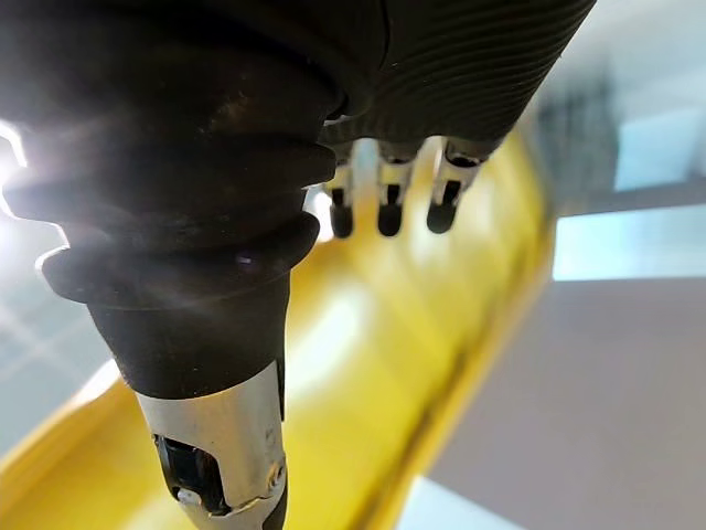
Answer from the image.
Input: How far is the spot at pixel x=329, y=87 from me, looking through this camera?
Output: Close to 6.6 centimetres.
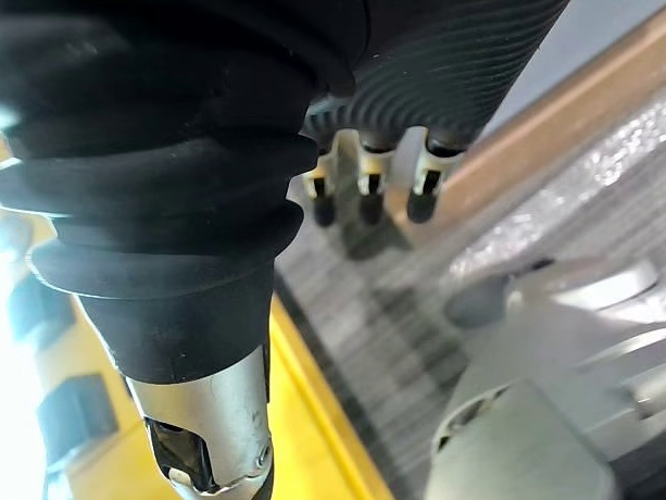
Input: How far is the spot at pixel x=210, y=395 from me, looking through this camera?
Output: Close to 7.7 centimetres.
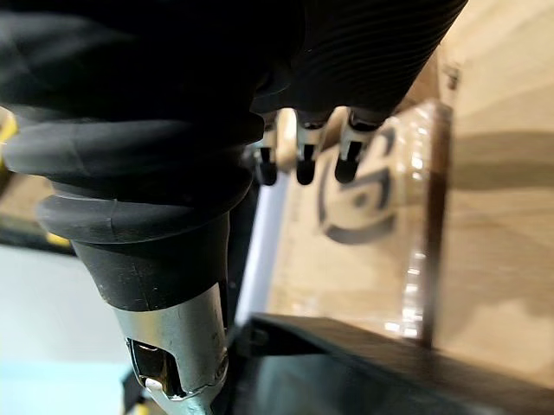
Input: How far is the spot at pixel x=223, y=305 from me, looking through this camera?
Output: Close to 8.6 centimetres.
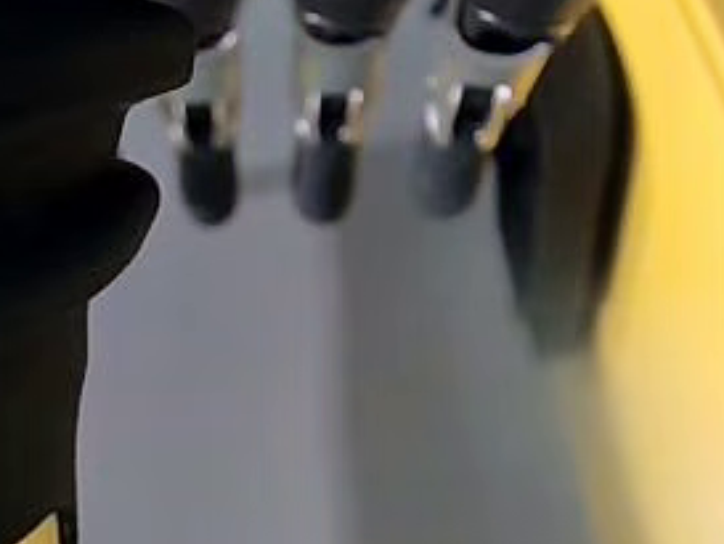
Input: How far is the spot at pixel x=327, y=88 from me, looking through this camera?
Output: Close to 17.7 centimetres.
